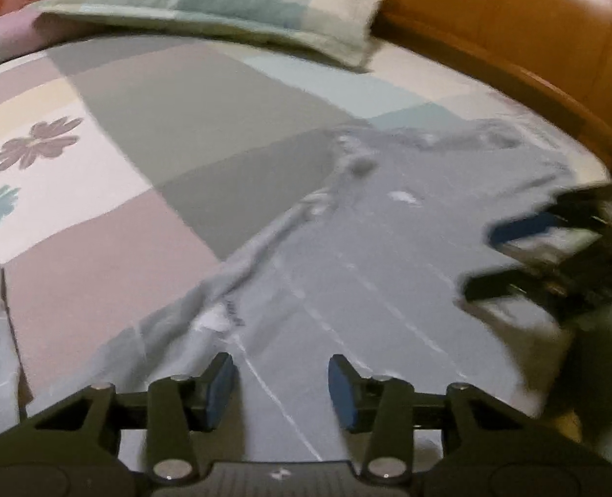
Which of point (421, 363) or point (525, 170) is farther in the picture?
point (525, 170)

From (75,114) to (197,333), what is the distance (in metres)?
0.331

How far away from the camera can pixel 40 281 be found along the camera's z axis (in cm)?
18.0

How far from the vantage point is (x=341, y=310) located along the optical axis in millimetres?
198

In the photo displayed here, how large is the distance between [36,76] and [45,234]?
437mm

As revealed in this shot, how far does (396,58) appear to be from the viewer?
0.660 m

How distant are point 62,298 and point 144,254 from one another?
0.191ft

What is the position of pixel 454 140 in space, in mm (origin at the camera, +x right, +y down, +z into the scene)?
(165, -121, 369)

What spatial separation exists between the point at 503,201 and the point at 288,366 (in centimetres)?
27.5

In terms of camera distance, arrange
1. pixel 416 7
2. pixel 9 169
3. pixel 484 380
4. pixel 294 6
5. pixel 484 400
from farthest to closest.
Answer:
pixel 416 7 → pixel 294 6 → pixel 9 169 → pixel 484 380 → pixel 484 400

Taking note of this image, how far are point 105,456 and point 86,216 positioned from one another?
217 millimetres

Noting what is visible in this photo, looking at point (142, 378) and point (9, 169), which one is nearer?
point (142, 378)

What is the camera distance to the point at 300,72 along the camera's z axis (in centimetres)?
48.7

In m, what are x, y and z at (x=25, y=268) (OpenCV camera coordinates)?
(-0.180, 0.009, 0.185)

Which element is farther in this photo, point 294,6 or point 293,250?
point 294,6

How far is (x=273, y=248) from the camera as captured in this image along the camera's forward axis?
0.722 feet

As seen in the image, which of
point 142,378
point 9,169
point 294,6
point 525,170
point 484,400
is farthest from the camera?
point 294,6

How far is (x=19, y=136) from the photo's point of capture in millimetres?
297

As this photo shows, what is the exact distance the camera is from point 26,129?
0.307m

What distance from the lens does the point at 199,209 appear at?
245 millimetres

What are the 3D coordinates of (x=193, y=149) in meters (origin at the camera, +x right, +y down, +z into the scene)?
(-0.096, -0.087, 0.300)

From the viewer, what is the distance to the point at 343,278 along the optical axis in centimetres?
21.5

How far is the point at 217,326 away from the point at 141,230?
0.311 ft
